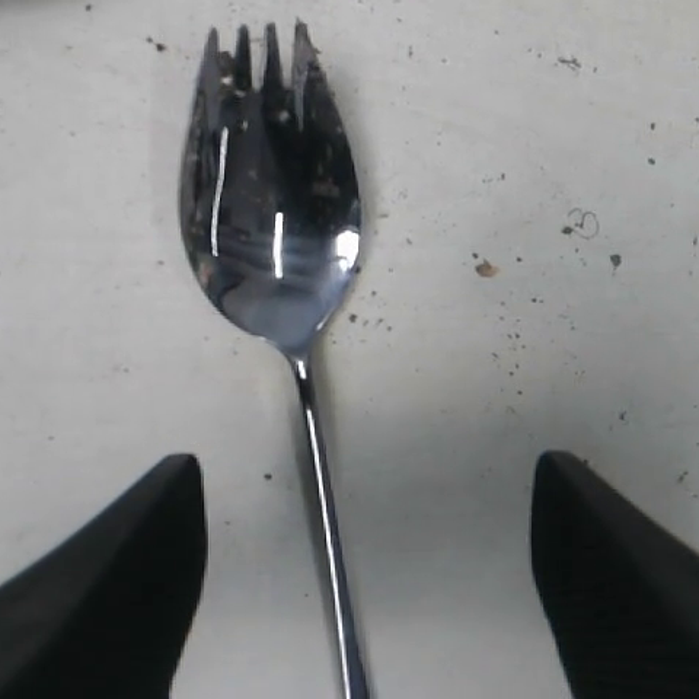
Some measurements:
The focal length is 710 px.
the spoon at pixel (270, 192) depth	14 cm
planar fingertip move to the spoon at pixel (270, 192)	2 cm to the left / 5 cm up
